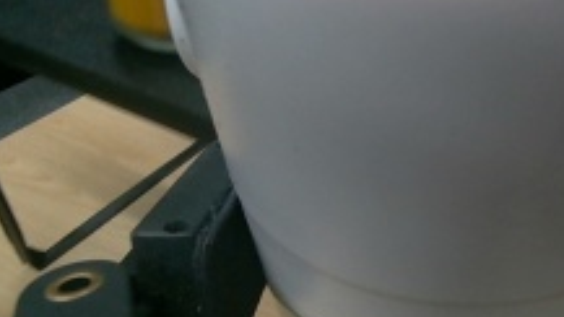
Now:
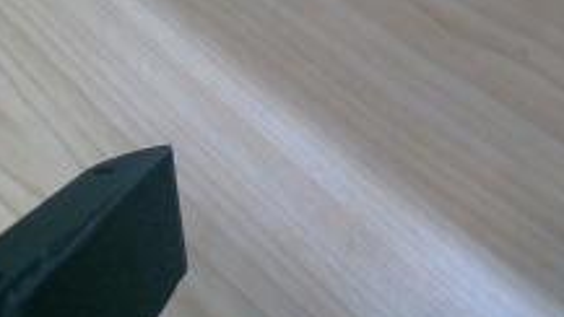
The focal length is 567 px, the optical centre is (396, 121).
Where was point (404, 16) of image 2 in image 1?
out of view
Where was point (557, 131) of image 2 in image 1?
out of view
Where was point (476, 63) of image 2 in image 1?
out of view
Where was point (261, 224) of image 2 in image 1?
out of view
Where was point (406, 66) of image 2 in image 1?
out of view
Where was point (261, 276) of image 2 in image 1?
out of view
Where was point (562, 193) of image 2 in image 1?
out of view
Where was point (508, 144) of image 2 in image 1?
out of view
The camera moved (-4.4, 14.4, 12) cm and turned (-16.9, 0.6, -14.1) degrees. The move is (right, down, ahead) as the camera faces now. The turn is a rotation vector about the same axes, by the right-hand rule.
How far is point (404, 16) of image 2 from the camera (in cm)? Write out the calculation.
Match in image 1: out of view, so can't triangulate
Depth ≈ 19.0 cm
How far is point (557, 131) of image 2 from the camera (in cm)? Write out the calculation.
Match in image 1: out of view, so can't triangulate
Depth ≈ 18.0 cm
